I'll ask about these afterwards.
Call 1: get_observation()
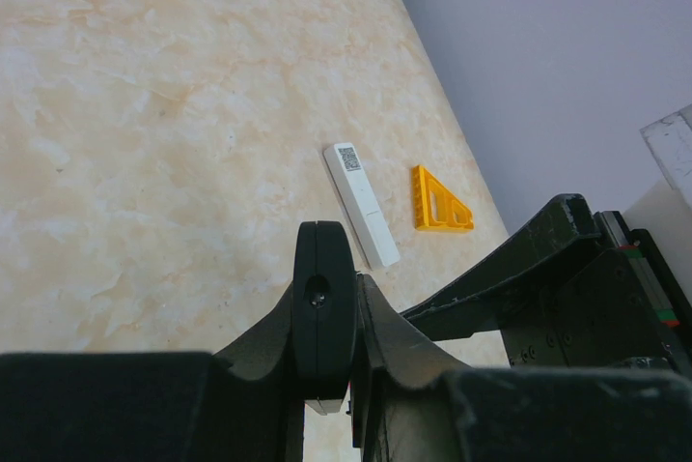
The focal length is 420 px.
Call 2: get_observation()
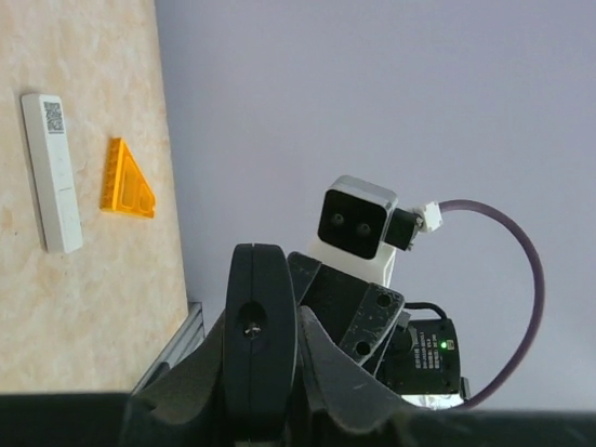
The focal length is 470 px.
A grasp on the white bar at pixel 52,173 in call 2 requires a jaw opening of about 1.4 inches.
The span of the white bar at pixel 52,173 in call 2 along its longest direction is 5.8 inches.
